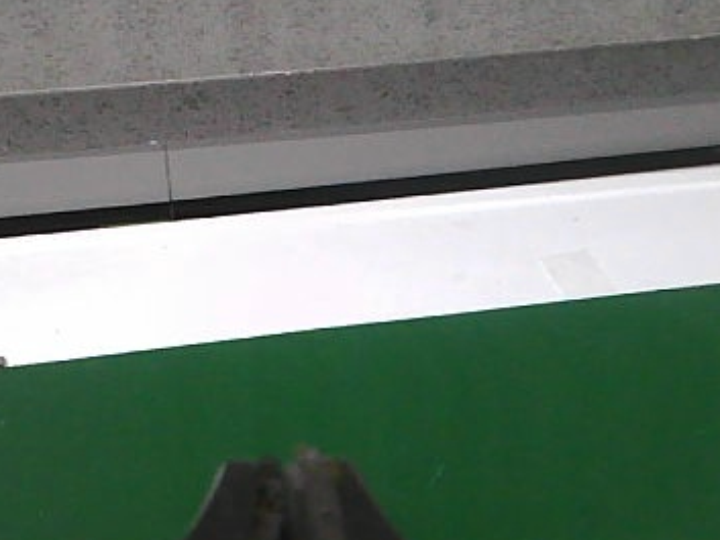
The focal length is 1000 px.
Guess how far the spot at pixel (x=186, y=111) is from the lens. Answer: Around 22.6 inches
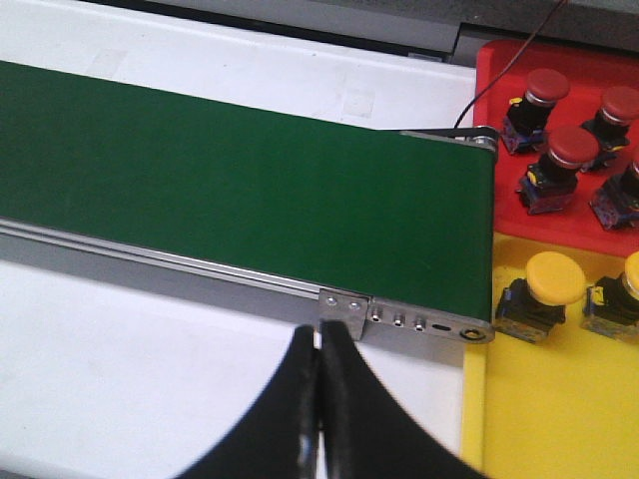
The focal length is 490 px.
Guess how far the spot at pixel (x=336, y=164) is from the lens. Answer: Around 14.9 inches
